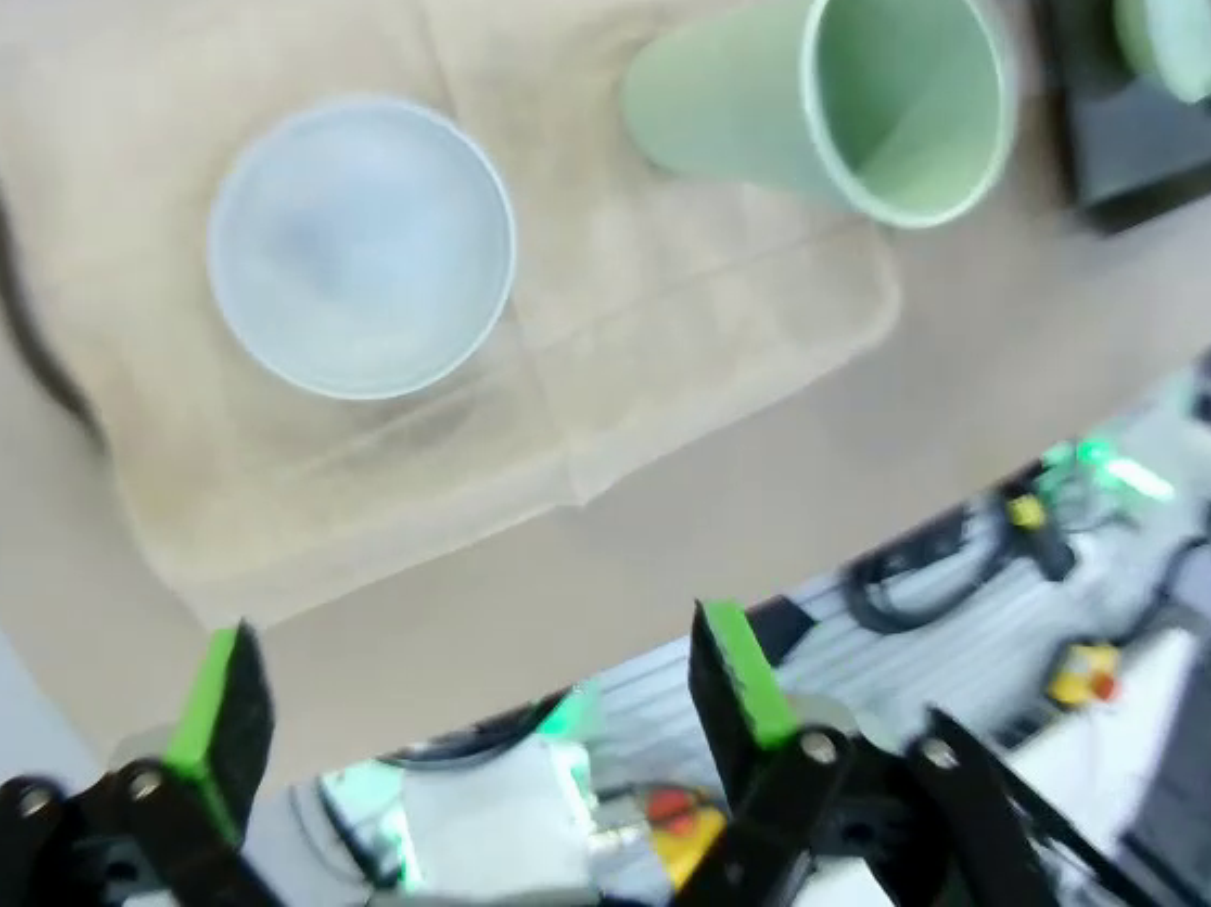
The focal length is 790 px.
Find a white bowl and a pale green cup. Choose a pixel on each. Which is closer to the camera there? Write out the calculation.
White bowl: at (363, 222), depth ≈ 31.7 cm
Pale green cup: at (860, 87), depth ≈ 26.1 cm
Compare the depths: 26.1 < 31.7
Closer to the camera: pale green cup
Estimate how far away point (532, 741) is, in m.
0.595
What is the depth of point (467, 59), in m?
0.321
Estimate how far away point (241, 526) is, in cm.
34.1
